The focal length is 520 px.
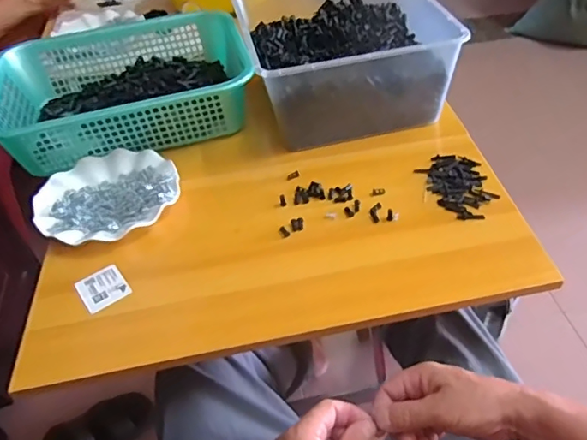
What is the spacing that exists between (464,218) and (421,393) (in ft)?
0.872

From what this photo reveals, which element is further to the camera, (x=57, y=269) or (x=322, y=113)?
(x=322, y=113)

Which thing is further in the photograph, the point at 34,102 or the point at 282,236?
the point at 34,102

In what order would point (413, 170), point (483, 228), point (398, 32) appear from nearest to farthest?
point (483, 228), point (413, 170), point (398, 32)

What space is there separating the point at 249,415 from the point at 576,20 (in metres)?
1.865

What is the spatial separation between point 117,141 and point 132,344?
0.342 meters

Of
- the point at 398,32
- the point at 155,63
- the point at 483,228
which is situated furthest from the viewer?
the point at 155,63

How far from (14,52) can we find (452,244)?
0.760 m

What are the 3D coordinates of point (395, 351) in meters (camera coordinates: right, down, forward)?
(0.186, 0.239, 0.916)

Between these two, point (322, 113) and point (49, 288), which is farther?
point (322, 113)

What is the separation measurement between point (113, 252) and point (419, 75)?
1.556ft

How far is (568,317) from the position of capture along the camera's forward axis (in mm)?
1071

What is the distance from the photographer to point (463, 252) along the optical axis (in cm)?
60.7

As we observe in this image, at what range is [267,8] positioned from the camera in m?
0.904

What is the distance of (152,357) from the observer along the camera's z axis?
55.8cm

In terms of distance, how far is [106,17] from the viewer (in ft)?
3.848

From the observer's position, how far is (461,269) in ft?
1.952

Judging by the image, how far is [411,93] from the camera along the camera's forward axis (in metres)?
0.739

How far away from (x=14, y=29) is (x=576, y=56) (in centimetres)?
182.1

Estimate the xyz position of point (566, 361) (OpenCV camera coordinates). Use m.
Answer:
(0.601, 0.313, 1.075)

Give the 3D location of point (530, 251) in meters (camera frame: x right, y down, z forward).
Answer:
(0.282, 0.037, 0.591)

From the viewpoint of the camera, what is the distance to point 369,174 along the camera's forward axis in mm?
716

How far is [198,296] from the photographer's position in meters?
0.614
